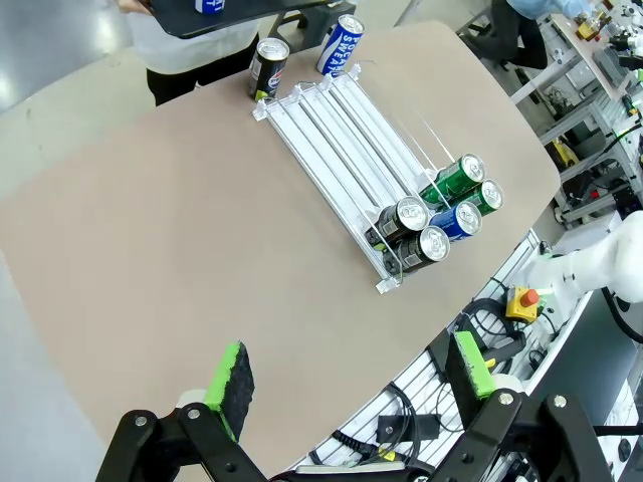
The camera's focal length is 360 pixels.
How far off is point (333, 13) from whoever took this picture?
Answer: 141.4 cm.
Distance of point (280, 419) relative to point (294, 29)?
Answer: About 192.5 cm apart.
What distance separates point (510, 240) from the camera?
Answer: The camera is 72.7 cm from point (510, 240).
Pick the nearer of point (280, 419) and point (294, 29).
Answer: Point (280, 419) is the nearer one.
Which is nearer to us in this shot, point (90, 379) or point (536, 360)?
Answer: Point (90, 379) is closer to the camera.
how far point (90, 379) from point (536, 360)
Answer: I get 100.4 cm.
depth of point (286, 110)
Answer: It's about 61.7 cm away.
What distance is there between point (333, 13) and point (510, 240)?
Answer: They're about 129.6 cm apart.
